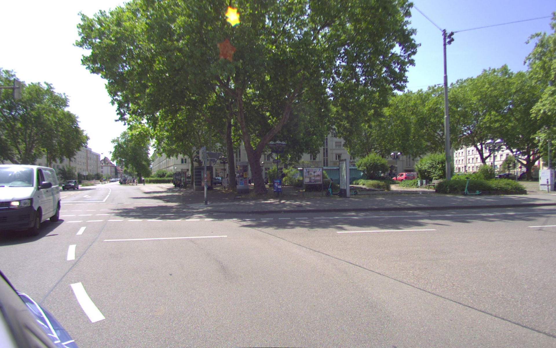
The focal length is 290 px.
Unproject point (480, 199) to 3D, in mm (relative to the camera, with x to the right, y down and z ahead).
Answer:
(12730, 1568, 17746)

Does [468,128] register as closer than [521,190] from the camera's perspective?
No

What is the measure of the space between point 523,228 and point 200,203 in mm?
16660

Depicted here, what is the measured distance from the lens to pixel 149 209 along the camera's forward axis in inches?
653

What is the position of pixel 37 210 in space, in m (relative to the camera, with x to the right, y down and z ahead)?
(-6.45, 0.98, 7.88)

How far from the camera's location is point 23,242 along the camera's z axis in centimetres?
722

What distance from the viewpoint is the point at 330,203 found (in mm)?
16765

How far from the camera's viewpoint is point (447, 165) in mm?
26163

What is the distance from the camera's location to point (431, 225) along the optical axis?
31.4 feet

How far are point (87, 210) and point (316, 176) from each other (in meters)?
14.0

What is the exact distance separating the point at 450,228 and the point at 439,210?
5208 mm

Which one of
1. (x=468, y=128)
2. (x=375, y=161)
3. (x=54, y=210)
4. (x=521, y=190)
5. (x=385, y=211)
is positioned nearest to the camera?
(x=54, y=210)

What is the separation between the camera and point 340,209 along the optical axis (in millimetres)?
14185

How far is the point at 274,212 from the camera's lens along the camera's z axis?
44.5ft

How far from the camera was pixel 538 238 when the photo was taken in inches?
278

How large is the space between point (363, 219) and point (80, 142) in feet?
170

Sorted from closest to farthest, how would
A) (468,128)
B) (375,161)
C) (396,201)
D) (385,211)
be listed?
(385,211) → (396,201) → (375,161) → (468,128)

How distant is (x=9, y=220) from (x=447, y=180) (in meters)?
25.2

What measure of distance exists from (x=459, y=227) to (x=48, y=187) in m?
12.6

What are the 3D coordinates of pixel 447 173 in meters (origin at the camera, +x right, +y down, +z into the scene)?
(15.61, 0.07, 25.99)

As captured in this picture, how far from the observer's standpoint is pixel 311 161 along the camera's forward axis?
7202 cm

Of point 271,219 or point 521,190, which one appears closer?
point 271,219

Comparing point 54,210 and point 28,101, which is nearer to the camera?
point 54,210
